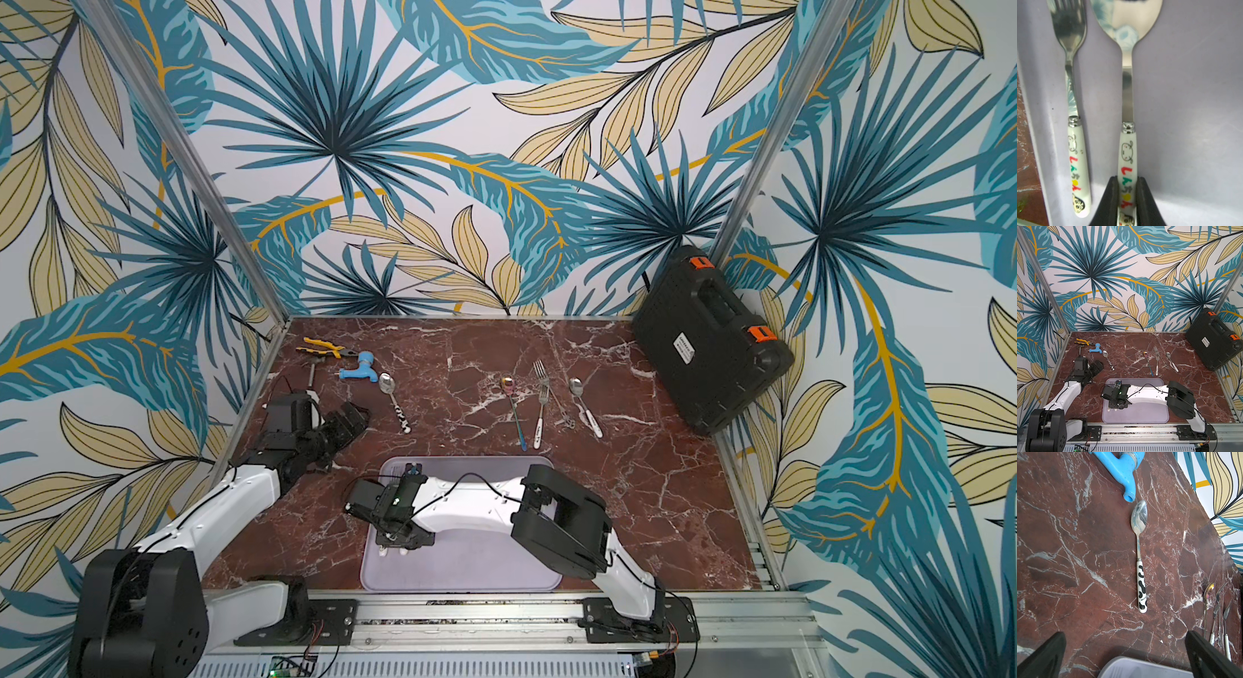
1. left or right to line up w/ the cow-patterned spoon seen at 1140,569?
Right.
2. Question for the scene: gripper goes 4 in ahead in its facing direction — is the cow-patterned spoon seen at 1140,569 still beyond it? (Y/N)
Y.
